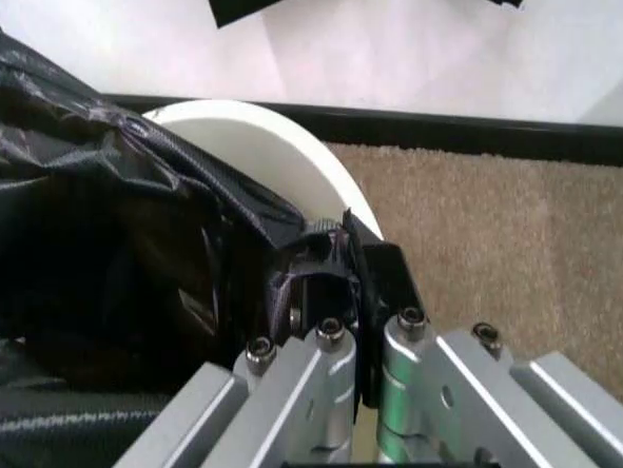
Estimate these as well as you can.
Prompt: I need to know: is the point at (259, 53) over 650 mm from the camera? Write 1 for yes and 0 for no.
Response: 0

Prompt: Which object lies further away from the lens, the point at (343, 30) or the point at (164, 143)?
Response: the point at (343, 30)

Prompt: What's the depth to the point at (41, 15), in mm?
Response: 499 mm

